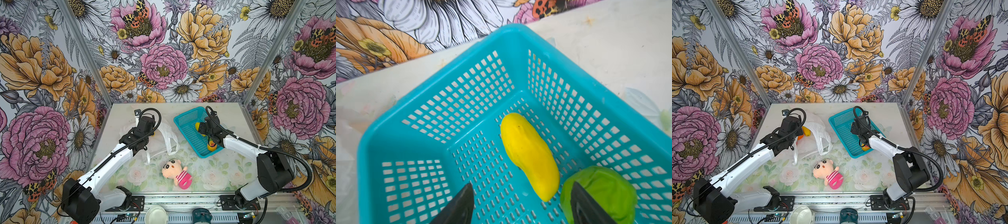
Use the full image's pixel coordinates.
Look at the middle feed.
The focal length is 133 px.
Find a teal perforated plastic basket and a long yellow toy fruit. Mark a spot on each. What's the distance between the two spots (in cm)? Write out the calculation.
Teal perforated plastic basket: at (514, 29), depth ≈ 18.3 cm
Long yellow toy fruit: at (529, 154), depth ≈ 16.8 cm
Offset across the image ≈ 15.9 cm
Depth offset = 18.3 − 16.8 = 1.5 cm
Distance = √(offset across the image² + depth offset²) = √(15.9² + 1.5²) = 16.0 cm
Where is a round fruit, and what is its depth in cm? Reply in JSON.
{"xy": [605, 185], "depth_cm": 13.6}
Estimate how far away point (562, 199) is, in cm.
15.5
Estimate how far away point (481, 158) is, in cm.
23.2
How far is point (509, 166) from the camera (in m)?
0.218
